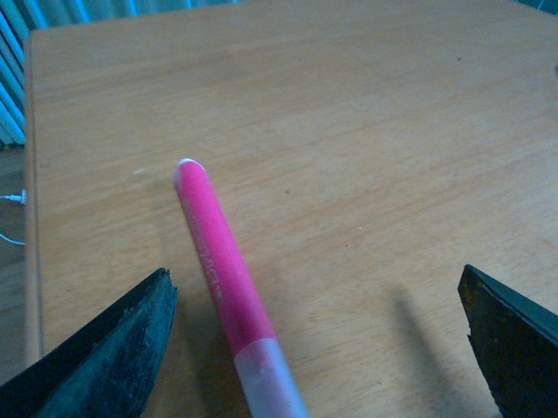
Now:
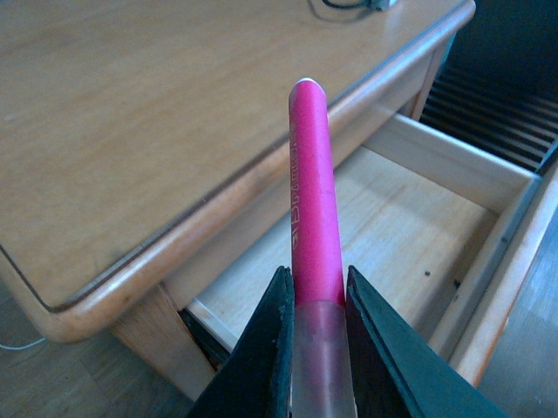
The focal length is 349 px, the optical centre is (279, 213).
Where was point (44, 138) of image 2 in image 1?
[171, 221]
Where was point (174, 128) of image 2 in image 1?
[360, 270]
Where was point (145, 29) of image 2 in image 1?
[330, 77]
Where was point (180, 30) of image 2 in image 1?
[377, 90]
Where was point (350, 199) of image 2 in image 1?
hidden
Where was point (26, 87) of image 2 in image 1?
[172, 128]
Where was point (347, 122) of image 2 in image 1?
out of view
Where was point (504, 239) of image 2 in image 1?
out of view
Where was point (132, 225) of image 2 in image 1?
out of view
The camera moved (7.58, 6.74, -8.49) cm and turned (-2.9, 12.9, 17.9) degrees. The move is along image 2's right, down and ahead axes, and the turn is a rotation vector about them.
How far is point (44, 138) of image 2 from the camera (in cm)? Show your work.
Match in image 1: (171, 221)
Lens distortion: small
With the camera's turn undone = (171, 221) rotated by (2.9, -12.9, -17.9) degrees = (84, 253)
Parallax in y = 253 − 138 = 115 px
Pixels from centre = 253 − 213 = 40 px
Depth = (focal length × move down − pixels from centre × move ahead) / parallax = (349 × 6.74 − 40 × (-8.49)) / 115 = (2352.26 − (-339.6)) / 115 = 2691.86 / 115 = 23.4 cm
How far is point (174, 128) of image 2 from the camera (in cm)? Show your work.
Match in image 1: (360, 270)
Lens distortion: small
With the camera's turn undone = (360, 270) rotated by (2.9, -12.9, -17.9) degrees = (291, 236)
Parallax in x = 291 − 174 = 117 px
Pixels from centre = 291 − 279 = 12 px
Depth = (focal length × move right − pixels from centre × move ahead) / parallax = (349 × 7.58 − 12 × (-8.49)) / 117 = (2645.42 − (-101.88)) / 117 = 2747.3 / 117 = 23.5 cm
